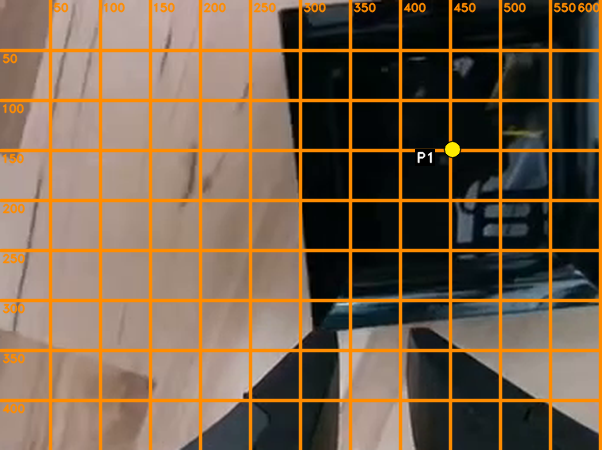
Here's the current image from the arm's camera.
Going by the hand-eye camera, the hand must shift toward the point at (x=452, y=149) up.
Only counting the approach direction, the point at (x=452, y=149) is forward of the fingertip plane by 18 millimetres.
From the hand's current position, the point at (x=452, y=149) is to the right.
